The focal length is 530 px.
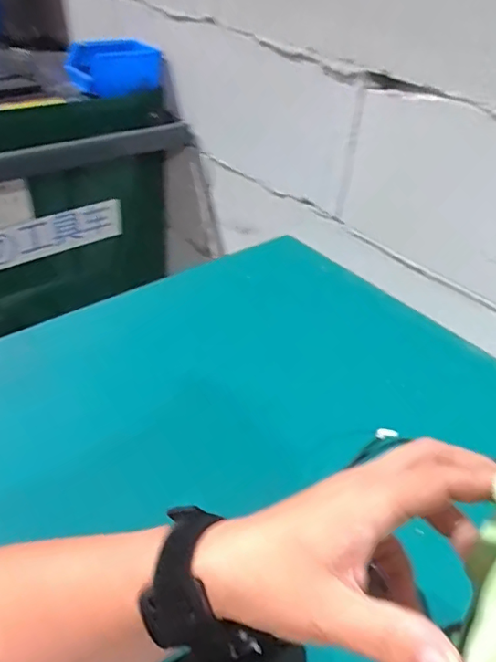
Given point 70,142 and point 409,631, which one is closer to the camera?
point 409,631

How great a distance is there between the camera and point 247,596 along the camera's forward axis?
8.67 inches

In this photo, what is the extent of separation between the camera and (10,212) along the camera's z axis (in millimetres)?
859

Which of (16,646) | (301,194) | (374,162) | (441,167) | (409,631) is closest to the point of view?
(409,631)

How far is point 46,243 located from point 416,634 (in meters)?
0.889

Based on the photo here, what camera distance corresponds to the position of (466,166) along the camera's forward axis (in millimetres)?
583

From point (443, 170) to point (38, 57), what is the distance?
0.911 meters

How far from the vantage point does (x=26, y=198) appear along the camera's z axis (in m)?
0.855

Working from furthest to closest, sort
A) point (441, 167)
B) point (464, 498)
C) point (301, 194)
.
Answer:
point (301, 194), point (441, 167), point (464, 498)

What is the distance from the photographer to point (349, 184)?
715 millimetres

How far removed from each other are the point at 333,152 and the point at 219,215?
28.7 cm

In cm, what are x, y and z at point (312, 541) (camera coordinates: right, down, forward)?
(2.7, 8.6, 21.6)

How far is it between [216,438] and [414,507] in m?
0.767

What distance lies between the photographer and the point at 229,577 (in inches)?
8.86

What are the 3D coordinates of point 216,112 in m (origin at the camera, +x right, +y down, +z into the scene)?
(-0.051, -0.358, 0.865)

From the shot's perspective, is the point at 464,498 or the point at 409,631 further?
the point at 464,498

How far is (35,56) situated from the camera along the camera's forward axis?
108.8cm

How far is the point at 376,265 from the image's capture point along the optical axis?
74.1 cm

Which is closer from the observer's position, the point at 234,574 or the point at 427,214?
the point at 234,574

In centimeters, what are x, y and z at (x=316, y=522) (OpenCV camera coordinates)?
(2.9, 8.0, 21.9)

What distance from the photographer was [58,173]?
0.829 metres

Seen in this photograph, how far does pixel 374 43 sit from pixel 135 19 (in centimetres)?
43.1

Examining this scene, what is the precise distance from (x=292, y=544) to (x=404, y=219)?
1.769 feet
